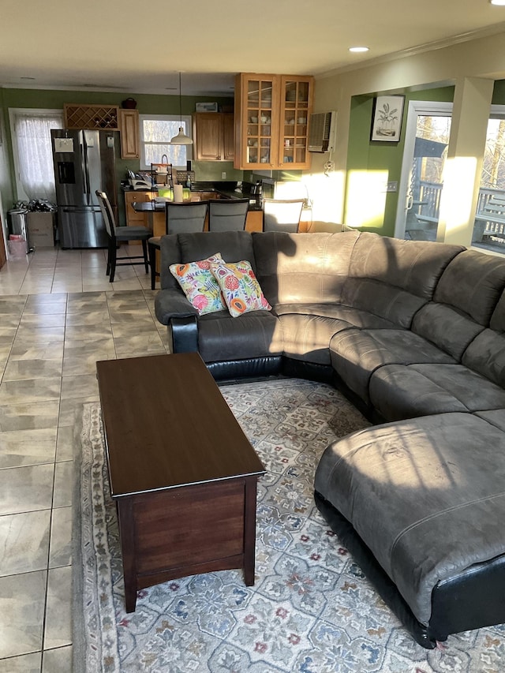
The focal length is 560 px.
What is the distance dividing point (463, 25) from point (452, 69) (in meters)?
0.52

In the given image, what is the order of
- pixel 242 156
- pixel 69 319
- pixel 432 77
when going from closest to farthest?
pixel 432 77, pixel 69 319, pixel 242 156

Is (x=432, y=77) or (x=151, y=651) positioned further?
(x=432, y=77)

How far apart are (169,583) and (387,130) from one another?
5362mm

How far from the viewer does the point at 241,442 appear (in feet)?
7.27

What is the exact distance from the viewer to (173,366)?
9.79ft

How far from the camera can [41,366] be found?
4238 mm

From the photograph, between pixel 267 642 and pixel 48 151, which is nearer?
pixel 267 642

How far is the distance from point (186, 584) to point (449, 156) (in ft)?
12.0

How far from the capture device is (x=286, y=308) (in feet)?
13.8

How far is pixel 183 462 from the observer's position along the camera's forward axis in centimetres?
208

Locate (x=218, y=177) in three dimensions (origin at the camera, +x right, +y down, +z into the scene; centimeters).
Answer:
(-61, -287, 1005)

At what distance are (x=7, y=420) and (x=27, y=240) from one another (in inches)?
237

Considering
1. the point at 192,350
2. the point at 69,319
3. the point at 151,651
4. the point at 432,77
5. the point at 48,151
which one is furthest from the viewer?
the point at 48,151

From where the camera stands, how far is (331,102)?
20.7 ft

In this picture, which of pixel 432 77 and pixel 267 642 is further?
pixel 432 77

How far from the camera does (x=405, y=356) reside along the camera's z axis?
3299 millimetres

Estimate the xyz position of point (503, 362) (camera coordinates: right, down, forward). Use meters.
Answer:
(1.33, 0.14, 2.95)

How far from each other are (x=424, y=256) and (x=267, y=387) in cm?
142

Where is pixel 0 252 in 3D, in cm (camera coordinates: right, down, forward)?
(-336, -112, 739)

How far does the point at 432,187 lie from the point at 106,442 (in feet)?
19.5

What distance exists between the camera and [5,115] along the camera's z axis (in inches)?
351

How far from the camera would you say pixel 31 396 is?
12.3ft
